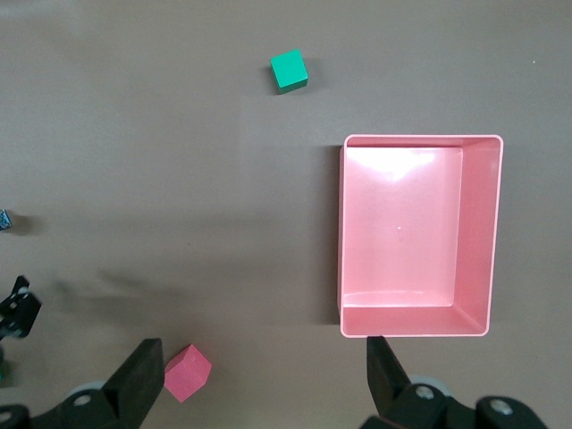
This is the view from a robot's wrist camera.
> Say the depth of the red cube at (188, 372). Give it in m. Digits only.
0.582
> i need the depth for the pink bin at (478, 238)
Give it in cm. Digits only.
56.9
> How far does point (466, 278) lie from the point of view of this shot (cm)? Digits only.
60.2
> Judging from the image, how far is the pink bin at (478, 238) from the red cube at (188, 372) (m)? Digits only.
0.536
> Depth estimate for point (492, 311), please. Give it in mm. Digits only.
650
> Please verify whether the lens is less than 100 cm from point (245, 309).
yes
